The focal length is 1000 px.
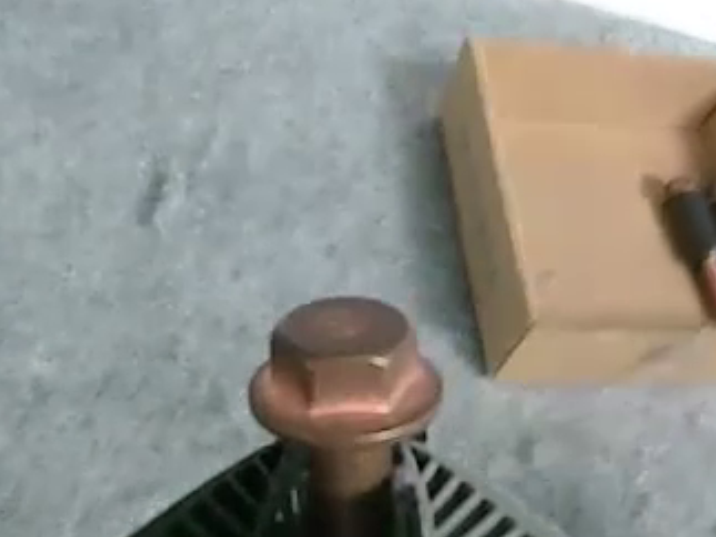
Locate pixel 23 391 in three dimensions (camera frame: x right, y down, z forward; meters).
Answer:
(-0.121, 0.045, 0.365)

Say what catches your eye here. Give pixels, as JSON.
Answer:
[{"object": "copper bolt", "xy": [344, 404]}]

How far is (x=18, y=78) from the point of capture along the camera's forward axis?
448 millimetres

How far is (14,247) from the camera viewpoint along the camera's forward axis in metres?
0.40

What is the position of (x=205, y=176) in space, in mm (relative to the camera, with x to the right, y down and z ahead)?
(-66, -40, 436)

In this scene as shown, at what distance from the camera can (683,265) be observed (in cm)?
45.6

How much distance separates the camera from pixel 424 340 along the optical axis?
0.41 m

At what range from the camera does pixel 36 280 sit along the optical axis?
15.42 inches

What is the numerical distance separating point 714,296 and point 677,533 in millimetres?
113

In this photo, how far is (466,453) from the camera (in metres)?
0.38

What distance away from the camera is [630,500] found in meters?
0.39

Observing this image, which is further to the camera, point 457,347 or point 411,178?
point 411,178

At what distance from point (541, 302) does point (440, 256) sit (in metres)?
0.05

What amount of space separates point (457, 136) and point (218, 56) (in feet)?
0.40

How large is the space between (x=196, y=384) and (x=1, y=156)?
13.2 cm

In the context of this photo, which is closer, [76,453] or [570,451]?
[76,453]

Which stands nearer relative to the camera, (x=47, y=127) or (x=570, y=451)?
(x=570, y=451)

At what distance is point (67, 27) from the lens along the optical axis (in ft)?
1.54
